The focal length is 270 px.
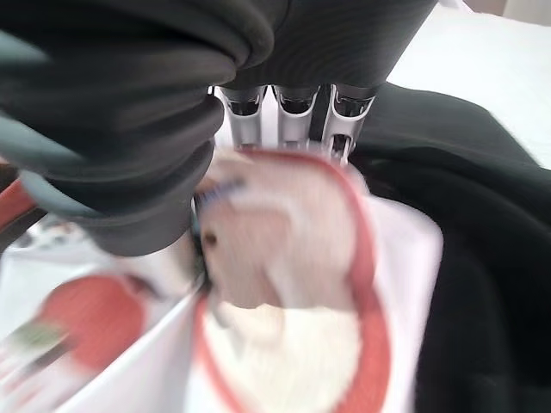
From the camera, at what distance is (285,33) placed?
0.067m

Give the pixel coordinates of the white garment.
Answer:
(293, 257)

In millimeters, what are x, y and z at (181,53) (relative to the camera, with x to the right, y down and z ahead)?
(-15, -31, 51)

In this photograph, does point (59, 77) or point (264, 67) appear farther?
point (264, 67)

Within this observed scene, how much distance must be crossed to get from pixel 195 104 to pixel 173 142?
0.035ft

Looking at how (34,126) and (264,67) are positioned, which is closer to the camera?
(34,126)

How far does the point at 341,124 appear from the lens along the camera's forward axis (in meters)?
0.112

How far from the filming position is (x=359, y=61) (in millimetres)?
75

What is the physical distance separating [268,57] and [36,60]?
0.163 ft

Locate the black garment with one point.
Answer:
(481, 215)

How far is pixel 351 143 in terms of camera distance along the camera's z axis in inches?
4.81

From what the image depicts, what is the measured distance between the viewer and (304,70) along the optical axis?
3.11 inches

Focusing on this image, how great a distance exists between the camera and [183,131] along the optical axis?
62mm

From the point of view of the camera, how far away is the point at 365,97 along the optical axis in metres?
0.098

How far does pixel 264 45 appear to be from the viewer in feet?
0.205

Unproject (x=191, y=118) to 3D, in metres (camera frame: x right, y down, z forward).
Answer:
(-0.016, -0.023, 0.063)
